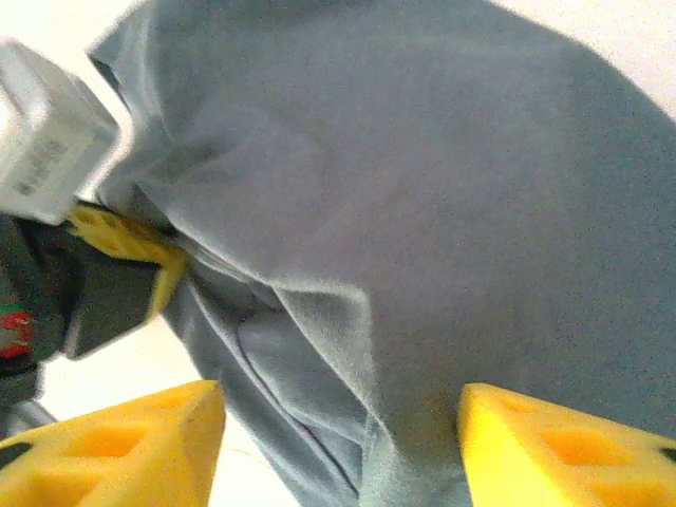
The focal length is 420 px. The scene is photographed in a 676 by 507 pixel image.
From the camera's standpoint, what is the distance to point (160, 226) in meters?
0.205

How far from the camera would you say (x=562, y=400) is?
0.131 meters

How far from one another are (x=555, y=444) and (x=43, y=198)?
15.3 cm

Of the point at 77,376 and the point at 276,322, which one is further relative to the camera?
the point at 77,376

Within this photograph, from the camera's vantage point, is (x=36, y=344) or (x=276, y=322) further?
(x=276, y=322)

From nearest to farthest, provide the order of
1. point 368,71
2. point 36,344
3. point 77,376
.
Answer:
point 36,344 < point 368,71 < point 77,376

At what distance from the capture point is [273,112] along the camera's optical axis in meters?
0.174

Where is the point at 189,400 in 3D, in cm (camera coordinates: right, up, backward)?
(-2.8, -2.8, -8.0)

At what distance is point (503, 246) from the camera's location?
13.8cm

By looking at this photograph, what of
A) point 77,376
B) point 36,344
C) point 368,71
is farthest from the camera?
point 77,376

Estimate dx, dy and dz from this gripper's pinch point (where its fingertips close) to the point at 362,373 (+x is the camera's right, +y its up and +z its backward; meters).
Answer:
(0.006, 0.001, -0.019)

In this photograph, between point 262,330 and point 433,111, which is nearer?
point 433,111

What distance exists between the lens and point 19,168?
120 mm

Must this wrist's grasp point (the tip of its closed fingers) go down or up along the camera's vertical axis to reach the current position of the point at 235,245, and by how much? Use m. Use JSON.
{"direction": "up", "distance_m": 0.037}

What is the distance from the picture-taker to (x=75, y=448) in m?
0.066

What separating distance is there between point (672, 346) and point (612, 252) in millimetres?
38

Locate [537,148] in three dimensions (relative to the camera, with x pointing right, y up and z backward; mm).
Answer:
(71, 37, -146)

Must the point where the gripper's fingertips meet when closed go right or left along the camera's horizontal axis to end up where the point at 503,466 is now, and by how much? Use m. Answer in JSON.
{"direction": "right", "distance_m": 0.028}

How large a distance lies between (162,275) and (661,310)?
198 millimetres

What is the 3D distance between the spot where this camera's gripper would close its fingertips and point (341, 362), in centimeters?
2.7

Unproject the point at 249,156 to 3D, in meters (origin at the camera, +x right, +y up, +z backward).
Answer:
(-0.035, 0.040, -0.170)

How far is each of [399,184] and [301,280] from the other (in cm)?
5.1

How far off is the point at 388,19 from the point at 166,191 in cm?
11.7

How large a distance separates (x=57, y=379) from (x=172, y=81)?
0.767 ft

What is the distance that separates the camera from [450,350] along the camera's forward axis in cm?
12.0

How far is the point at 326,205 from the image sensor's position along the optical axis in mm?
154

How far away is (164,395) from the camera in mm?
83
